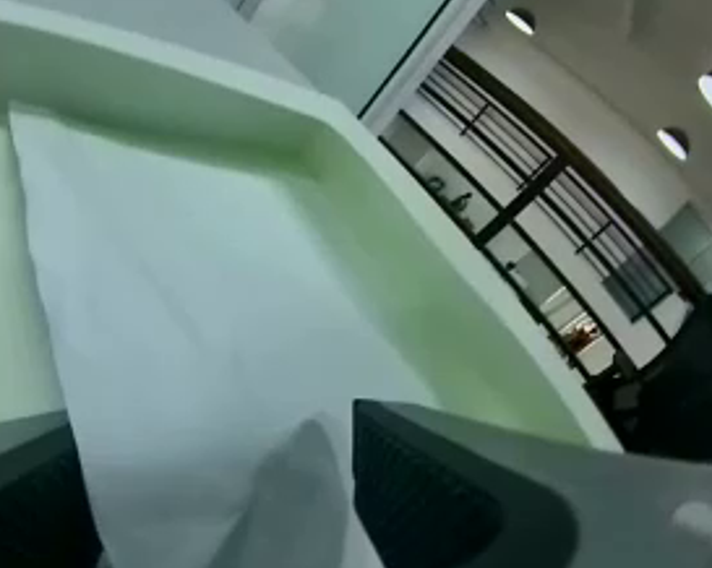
Operator: How far is the surface at column 89, row 280 from where the picture was taken? I need it in inches. Return JSON.
Robot: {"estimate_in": 4.9}
Operator: dist the paper at pixel column 178, row 334 to the surface at column 121, row 56? I need it in inches. Return JSON.
Robot: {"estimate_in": 4.8}
Operator: Tell me how far into the scene the surface at column 11, row 355 sits, measured from the camera. I need it in inches. Return JSON.
Robot: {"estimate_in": 3.7}
Operator: Which has the lower depth value, the paper at pixel column 178, row 334 or the surface at column 616, row 152? Return JSON.
Robot: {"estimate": "paper at pixel column 178, row 334"}
